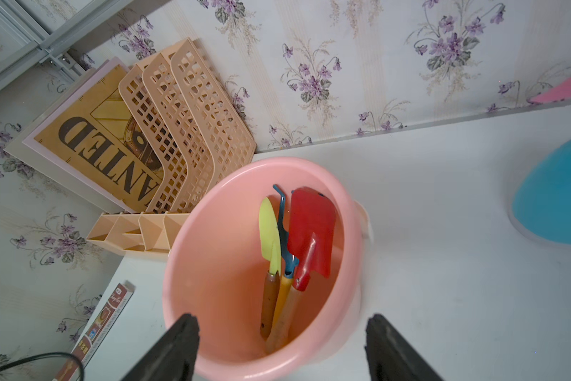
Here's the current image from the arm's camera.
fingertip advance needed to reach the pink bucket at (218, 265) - 0.185 metres
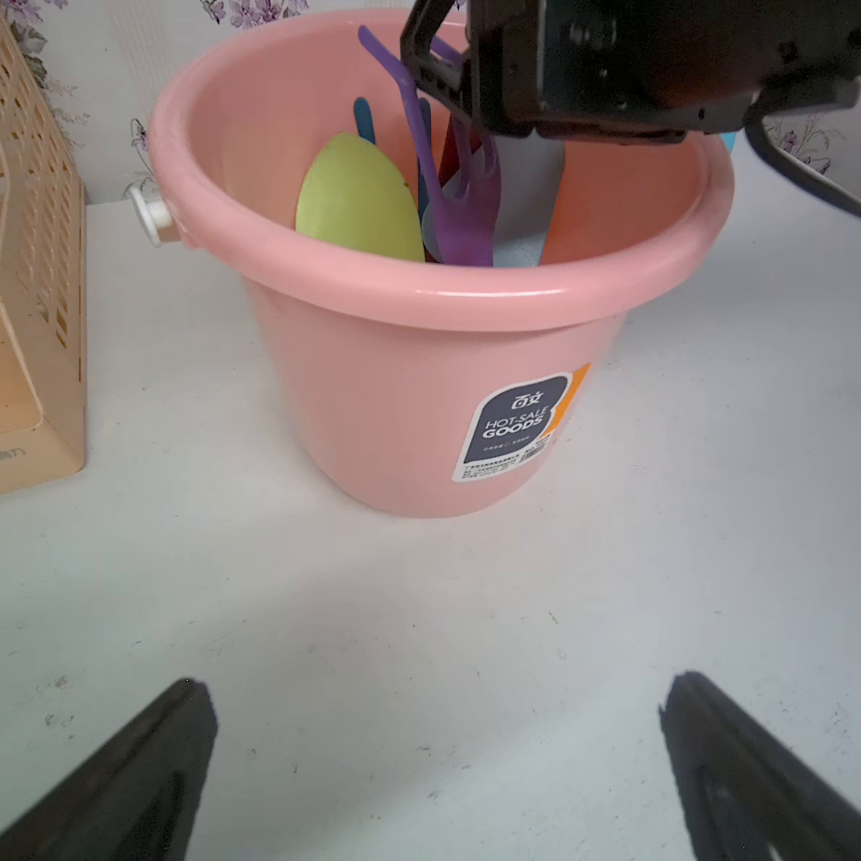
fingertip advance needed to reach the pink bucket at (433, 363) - 0.091 metres
